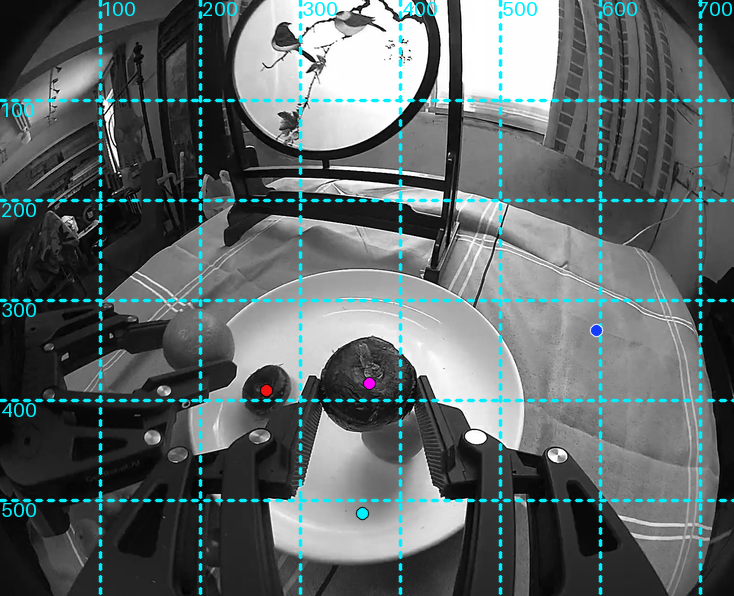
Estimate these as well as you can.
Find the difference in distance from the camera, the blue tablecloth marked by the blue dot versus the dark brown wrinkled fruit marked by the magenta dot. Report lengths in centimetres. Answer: About 14.2 centimetres.
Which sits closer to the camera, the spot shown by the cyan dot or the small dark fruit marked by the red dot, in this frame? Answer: The spot shown by the cyan dot.
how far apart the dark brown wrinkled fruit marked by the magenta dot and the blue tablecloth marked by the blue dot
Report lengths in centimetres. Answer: About 30.1 centimetres.
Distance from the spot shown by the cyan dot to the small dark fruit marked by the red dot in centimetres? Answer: About 11.2 centimetres.
